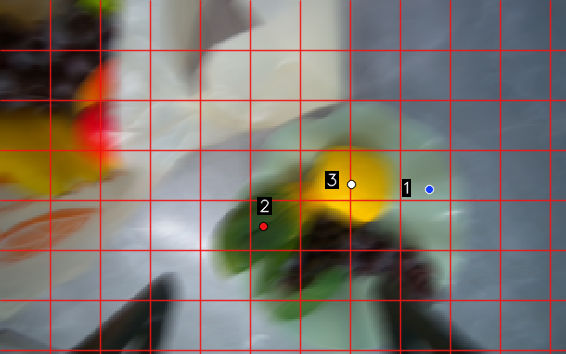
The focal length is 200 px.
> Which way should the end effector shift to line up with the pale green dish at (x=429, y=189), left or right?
Right.
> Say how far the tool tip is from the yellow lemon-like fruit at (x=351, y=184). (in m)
About 0.113 m.
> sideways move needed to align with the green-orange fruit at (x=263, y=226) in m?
Left by 0.008 m.
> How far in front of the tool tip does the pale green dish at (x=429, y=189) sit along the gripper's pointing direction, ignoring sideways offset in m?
About 0.112 m.
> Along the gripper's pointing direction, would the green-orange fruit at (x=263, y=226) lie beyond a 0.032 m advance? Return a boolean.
True
